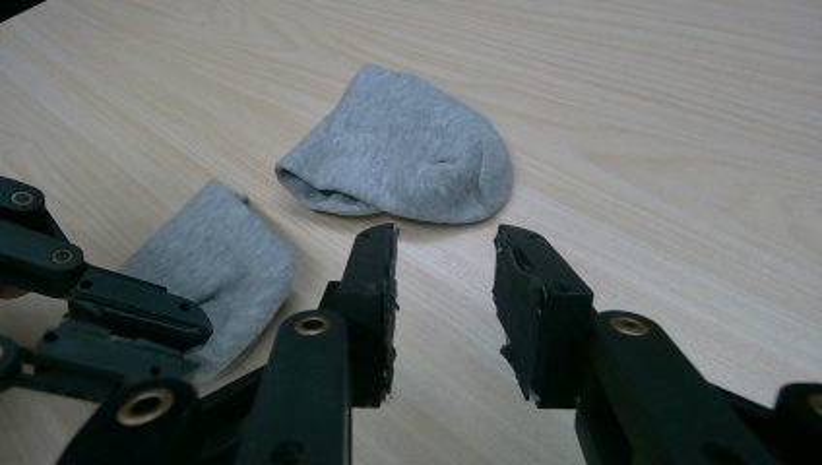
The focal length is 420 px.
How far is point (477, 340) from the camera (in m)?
0.152
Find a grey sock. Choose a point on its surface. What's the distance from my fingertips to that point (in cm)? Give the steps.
Where the fingertips would meet: pixel (443, 256), depth ≈ 11.2 cm
Grey sock: pixel (404, 157), depth ≈ 18.6 cm
Forward = object depth - fingertip depth = 18.6 - 11.2 = 7.4 cm
Right of the fingertips ≈ -1.2 cm
Down from the fingertips ≈ -3.9 cm
Total distance = sqrt(forward^2 + right^2 + down^2) = sqrt(7.4^2 + (-1.2)^2 + (-3.9)^2) = 8.5 cm
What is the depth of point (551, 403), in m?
0.076
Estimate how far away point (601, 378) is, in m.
0.063
